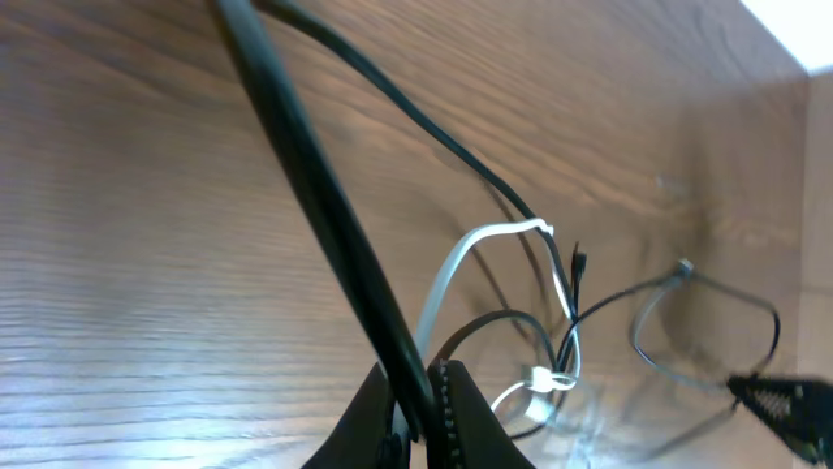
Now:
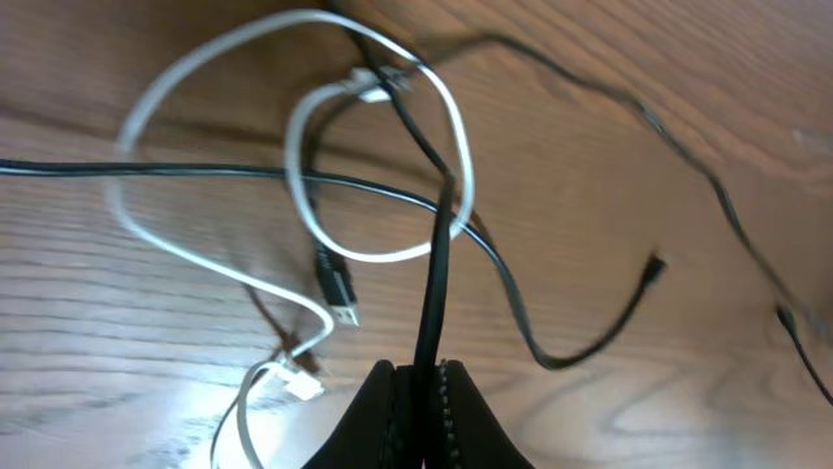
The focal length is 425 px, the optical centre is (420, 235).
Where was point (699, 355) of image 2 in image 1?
[607, 375]
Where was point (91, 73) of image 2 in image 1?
[33, 180]
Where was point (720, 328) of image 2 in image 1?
[622, 350]
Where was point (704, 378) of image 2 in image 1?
[615, 396]
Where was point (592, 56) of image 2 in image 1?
[479, 132]
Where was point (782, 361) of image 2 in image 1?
[680, 373]
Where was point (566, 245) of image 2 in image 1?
[476, 291]
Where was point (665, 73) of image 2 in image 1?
[542, 141]
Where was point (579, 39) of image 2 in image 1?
[467, 120]
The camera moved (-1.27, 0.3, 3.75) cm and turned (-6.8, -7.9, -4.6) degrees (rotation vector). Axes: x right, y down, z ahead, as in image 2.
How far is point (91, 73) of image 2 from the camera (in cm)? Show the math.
In image 1: (33, 180)
Lens distortion: small
Without the rotation = (33, 180) rotated by (6.8, 7.9, 4.6) degrees = (128, 110)
Disparity in x = 128 − 91 = 37 px
Pixels from centre = 128 − 420 = -292 px
Depth = (focal length × move right − pixels from centre × move ahead) ÷ disparity = (425 × (-1.27) − (-292) × 3.75) ÷ 37 = (-539.75 − (-1095)) ÷ 37 = 555.25 ÷ 37 = 15.0 cm
